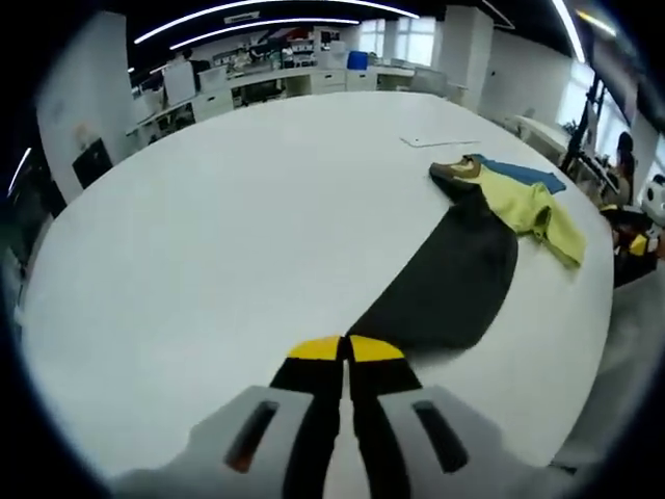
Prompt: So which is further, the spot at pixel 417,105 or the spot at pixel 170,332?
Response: the spot at pixel 417,105

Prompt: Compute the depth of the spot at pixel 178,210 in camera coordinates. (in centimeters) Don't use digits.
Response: twenty-nine centimetres

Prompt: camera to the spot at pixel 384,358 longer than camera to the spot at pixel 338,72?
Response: no

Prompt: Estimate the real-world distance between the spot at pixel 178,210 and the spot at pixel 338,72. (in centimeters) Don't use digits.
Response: two hundred twenty-seven centimetres

